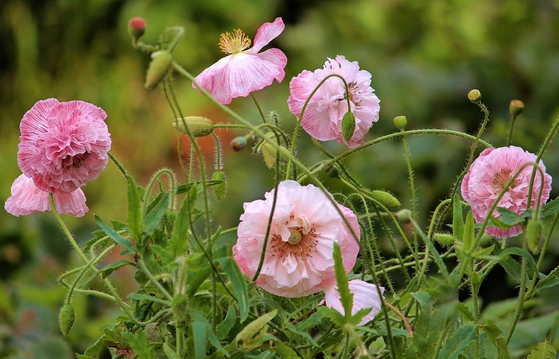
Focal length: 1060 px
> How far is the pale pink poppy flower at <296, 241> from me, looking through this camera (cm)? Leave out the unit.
60.3
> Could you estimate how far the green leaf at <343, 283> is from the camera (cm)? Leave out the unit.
55.9
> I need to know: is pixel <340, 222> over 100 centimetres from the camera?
No
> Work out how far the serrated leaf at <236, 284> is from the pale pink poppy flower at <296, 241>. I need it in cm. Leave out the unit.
6.0
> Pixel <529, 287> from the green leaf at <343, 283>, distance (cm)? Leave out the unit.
14.4
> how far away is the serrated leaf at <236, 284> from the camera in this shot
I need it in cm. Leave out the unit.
55.6
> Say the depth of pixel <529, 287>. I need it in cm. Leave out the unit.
64.1
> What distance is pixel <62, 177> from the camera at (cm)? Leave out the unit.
62.3
